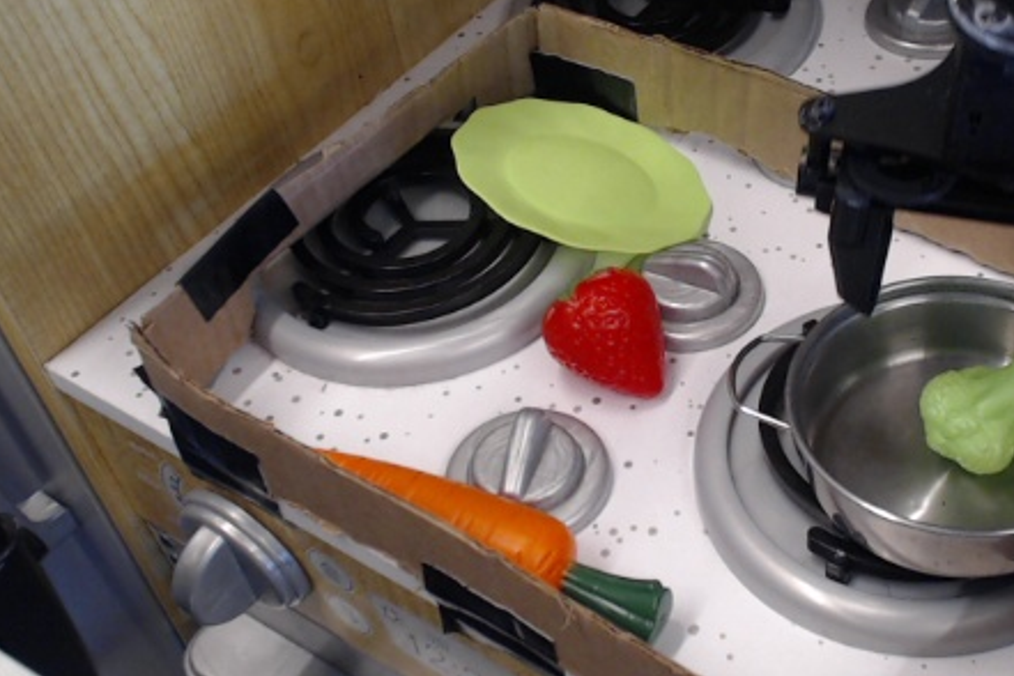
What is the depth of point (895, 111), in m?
0.359
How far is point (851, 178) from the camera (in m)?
0.364
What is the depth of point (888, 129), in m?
0.355
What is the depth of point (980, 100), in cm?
33.2
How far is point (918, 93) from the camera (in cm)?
36.3
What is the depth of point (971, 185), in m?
0.368
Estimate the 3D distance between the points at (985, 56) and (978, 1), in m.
0.013
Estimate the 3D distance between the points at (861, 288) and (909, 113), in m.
0.055
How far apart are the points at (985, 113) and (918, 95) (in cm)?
3.2
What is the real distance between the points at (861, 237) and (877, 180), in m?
0.017
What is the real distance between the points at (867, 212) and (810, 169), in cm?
2.0
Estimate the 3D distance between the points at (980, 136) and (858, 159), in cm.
3.5
